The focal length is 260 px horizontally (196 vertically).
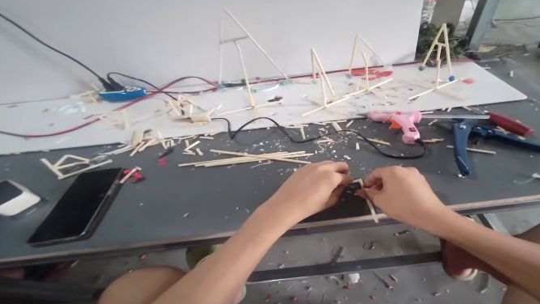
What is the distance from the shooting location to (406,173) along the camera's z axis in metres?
0.282

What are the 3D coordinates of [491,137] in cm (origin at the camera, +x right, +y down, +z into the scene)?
(38.9, -3.5, 37.8)

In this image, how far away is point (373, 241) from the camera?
969 mm

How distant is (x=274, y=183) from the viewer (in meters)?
0.429

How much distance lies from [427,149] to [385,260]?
550mm

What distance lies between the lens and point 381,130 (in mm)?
471

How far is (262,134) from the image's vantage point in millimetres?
551

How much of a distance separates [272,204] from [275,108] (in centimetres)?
36.2

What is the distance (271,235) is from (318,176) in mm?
104

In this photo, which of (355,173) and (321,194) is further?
(355,173)

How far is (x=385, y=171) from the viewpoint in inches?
11.69

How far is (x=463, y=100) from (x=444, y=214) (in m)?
0.413

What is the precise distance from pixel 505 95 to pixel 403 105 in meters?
0.226

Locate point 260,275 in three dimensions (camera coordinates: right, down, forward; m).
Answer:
(-0.023, 0.478, 0.771)

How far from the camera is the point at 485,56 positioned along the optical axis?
601 millimetres

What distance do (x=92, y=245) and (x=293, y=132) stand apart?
1.264 feet

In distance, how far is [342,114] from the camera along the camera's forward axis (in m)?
0.531

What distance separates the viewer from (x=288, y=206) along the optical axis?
30.8 cm

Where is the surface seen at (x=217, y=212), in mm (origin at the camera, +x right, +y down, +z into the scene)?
(-73, 120, 411)
